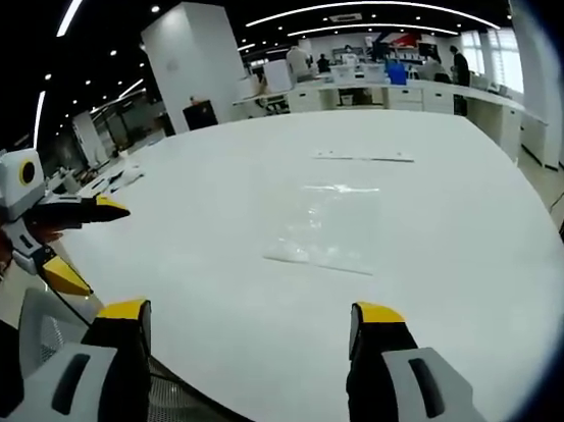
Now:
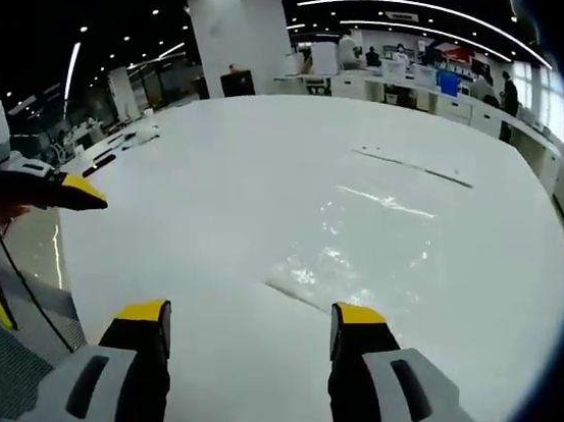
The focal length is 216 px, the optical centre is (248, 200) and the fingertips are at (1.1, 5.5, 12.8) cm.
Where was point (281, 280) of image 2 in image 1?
[279, 254]
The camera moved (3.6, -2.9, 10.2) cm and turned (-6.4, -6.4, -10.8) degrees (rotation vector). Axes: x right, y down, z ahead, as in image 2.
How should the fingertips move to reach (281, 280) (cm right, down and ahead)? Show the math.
Same point in image 1: (279, 254)
Lens distortion: small
Corrected for the turn = (279, 254) rotated by (6.4, 6.4, 10.8) degrees = (295, 237)
Shift in y = 237 - 280 = -43 px
Pixels from centre = 237 - 200 = 37 px
Depth = (focal length × move down - pixels from centre × move ahead) / shift = (216 × (-2.9) - 37 × 10.2) / (-43) = (-626.4 - 377.4) / (-43) = -1003.8 / (-43) = 23.3 cm
Right of the camera ≈ 3.8 cm
Down from the camera ≈ 9.2 cm
From the fingertips = (right, down, depth) - fingertips = (3.8, 9.2, 23.3) - (1.1, 5.5, 12.8) = (2.7, 3.7, 10.5) cm
Would the fingertips close on that exact spot? no
